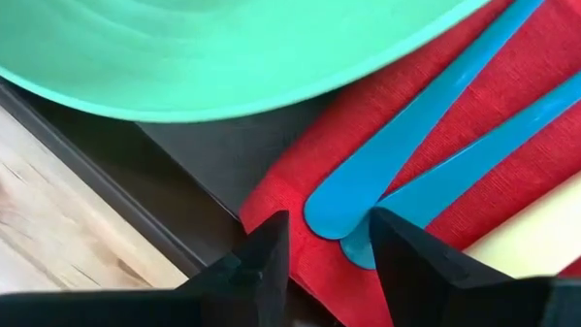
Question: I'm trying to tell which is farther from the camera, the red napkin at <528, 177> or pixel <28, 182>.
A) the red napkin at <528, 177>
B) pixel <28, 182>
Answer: B

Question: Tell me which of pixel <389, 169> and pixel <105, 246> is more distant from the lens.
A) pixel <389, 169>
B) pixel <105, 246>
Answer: B

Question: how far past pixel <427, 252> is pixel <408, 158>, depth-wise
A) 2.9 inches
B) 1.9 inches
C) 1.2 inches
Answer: C

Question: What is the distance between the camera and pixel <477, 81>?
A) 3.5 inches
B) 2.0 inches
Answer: A

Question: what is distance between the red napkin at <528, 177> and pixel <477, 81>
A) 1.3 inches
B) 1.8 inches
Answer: A

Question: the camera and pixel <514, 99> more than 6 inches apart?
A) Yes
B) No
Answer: B

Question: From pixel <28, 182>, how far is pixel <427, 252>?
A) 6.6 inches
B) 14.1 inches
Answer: A

